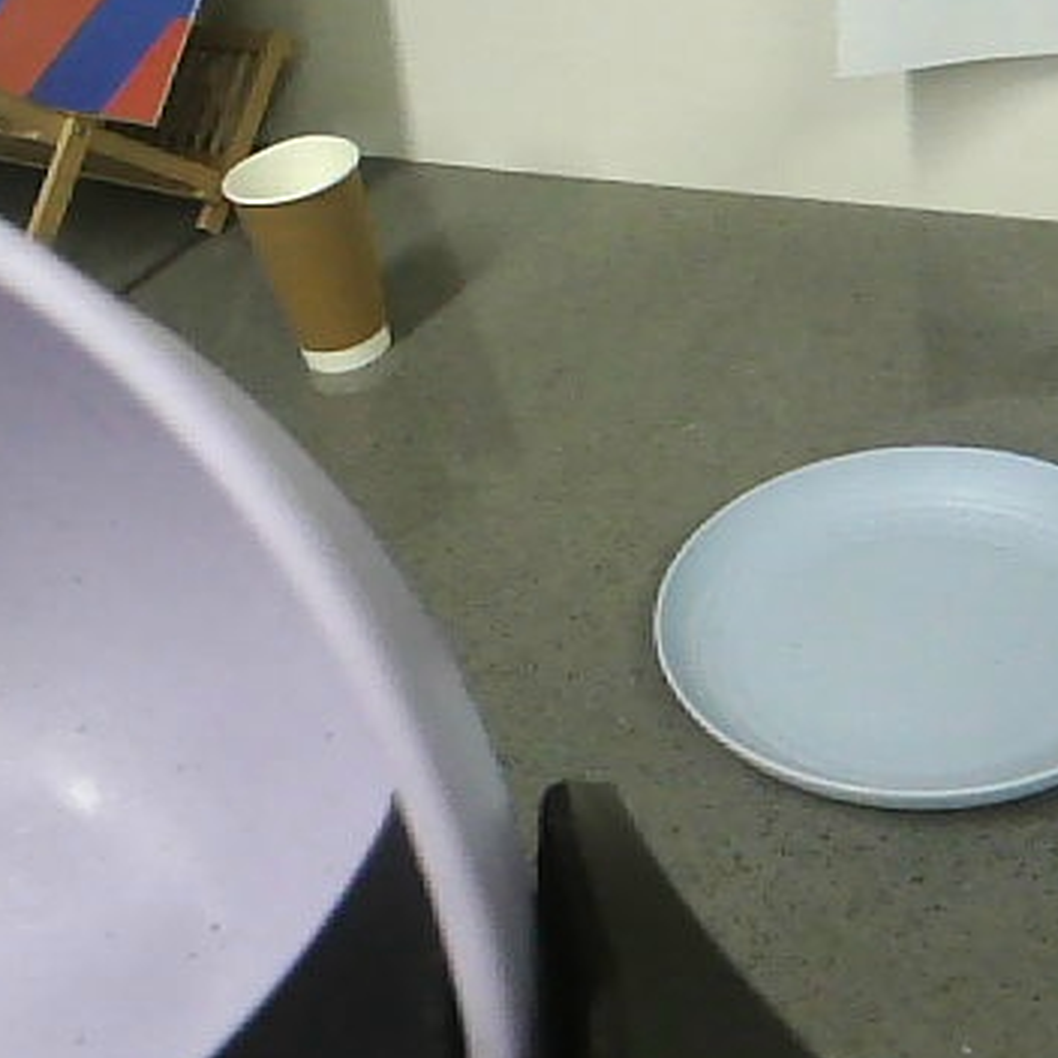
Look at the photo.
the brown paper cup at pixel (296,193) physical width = 0.072 metres
